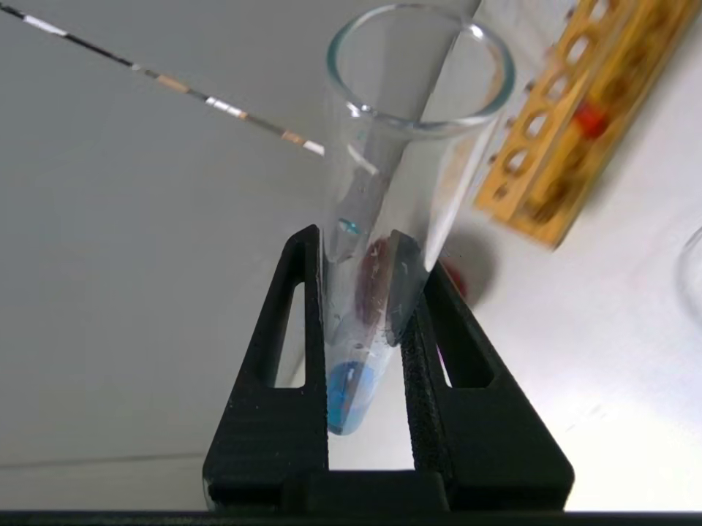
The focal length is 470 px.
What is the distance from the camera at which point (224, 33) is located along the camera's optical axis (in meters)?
0.40

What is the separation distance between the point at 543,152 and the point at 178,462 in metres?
0.55

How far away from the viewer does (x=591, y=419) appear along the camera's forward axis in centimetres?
36.8

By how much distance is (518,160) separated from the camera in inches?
14.15

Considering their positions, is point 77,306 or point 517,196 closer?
point 517,196

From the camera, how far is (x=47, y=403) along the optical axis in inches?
17.90

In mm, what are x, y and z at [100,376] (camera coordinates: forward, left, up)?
(476, 263, -120)

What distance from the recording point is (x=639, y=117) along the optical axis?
38.4 centimetres

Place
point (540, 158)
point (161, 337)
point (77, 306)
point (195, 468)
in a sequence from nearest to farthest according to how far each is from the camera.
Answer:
1. point (540, 158)
2. point (77, 306)
3. point (161, 337)
4. point (195, 468)

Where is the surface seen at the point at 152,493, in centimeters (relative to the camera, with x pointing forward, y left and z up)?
(58.8, 25.6, -29.7)

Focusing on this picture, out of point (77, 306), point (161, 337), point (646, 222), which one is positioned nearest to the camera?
point (646, 222)

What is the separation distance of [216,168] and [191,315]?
16.6cm

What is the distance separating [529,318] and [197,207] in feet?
1.06

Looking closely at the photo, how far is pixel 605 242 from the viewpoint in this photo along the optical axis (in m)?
0.38

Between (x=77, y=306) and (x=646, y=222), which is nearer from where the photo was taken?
(x=646, y=222)

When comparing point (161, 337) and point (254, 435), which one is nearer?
point (254, 435)

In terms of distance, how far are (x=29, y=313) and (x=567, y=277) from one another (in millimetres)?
471

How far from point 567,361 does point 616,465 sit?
0.08 m

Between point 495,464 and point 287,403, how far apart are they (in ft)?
0.11

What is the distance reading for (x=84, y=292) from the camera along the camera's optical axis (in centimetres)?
42.7

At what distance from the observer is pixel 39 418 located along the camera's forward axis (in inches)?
17.98

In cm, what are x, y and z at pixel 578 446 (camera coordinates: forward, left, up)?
(37.1, -17.2, -13.9)

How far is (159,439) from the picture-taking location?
1.825 ft
